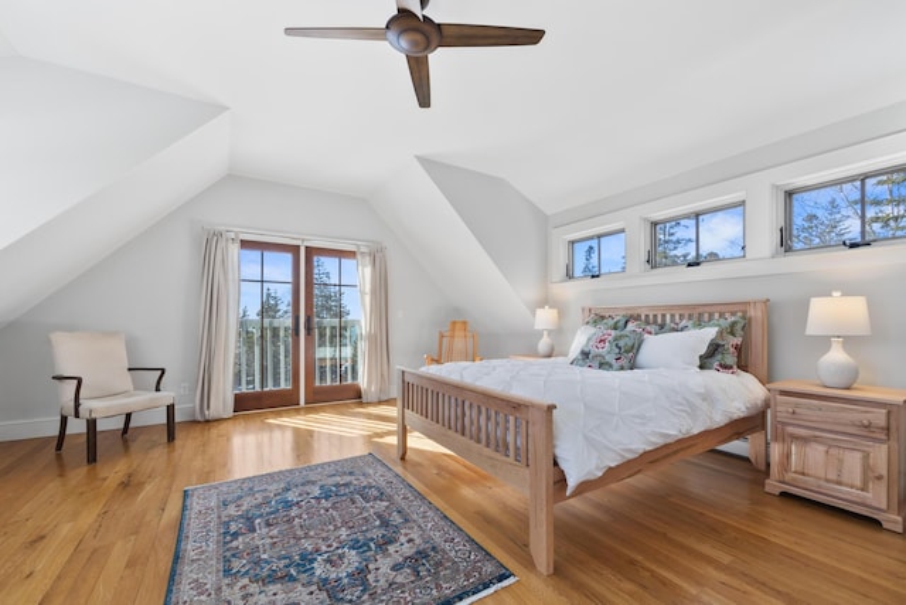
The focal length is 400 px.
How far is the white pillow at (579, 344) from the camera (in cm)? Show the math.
Edge pixels: (593, 326), (567, 362)
True size ≈ 38.9 cm
Size in pixels = √((593 - 567)² + (362 - 326)²) = 44 px
Distance from the camera = focal length · true size / size in pixels = 400 · 38.9 / 44 = 353.6 cm
